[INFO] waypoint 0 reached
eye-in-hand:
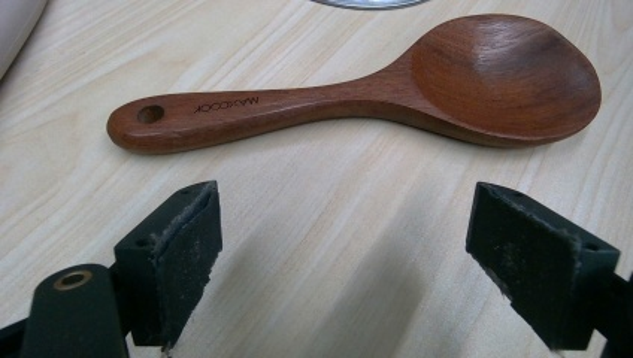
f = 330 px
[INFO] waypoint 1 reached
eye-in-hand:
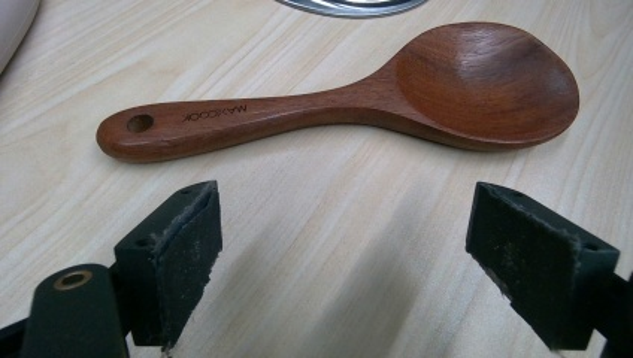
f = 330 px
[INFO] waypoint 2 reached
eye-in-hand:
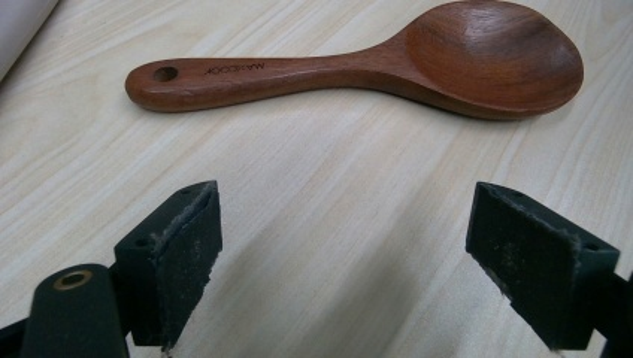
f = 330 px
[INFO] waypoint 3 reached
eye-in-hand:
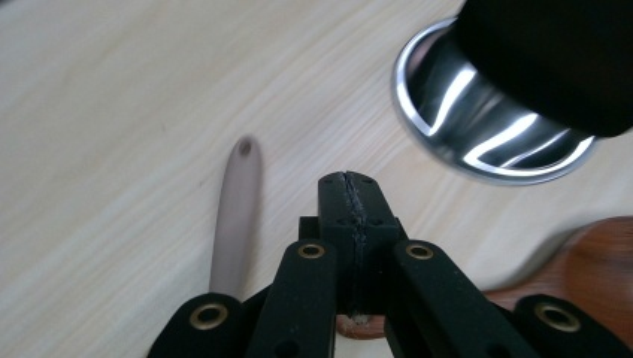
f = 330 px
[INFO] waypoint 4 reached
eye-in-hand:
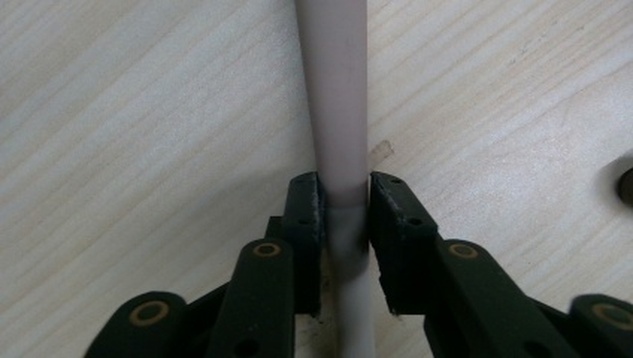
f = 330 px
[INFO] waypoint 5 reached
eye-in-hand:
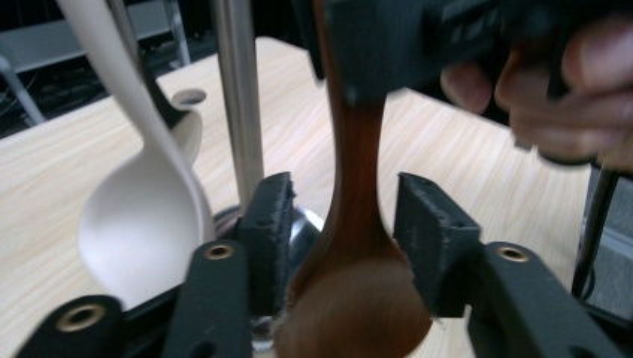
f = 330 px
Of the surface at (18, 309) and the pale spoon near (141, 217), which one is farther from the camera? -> the surface at (18, 309)
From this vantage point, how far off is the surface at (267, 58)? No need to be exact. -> around 23 in
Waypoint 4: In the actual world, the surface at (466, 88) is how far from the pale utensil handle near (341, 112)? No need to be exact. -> around 2 in
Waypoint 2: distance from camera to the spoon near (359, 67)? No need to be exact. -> around 6 in
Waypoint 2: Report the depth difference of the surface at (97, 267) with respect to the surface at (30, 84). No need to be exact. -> around -3 in
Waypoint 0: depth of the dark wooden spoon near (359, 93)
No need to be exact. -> around 5 in
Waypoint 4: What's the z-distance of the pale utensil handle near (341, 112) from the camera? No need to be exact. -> around 3 in
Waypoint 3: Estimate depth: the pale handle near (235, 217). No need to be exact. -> around 8 in
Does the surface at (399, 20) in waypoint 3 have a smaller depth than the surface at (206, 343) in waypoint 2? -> no
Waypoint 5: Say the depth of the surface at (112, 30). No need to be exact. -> around 4 in
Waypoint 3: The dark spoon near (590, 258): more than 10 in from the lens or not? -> no
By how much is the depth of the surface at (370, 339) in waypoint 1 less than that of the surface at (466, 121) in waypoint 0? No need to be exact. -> 1 in
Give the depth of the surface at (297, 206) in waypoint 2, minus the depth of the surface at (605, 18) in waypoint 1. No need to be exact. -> -3 in
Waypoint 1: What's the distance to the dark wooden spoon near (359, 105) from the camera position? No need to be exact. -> around 5 in
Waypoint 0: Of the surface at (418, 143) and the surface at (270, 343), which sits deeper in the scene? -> the surface at (418, 143)
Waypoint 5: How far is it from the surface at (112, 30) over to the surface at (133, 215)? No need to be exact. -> around 4 in
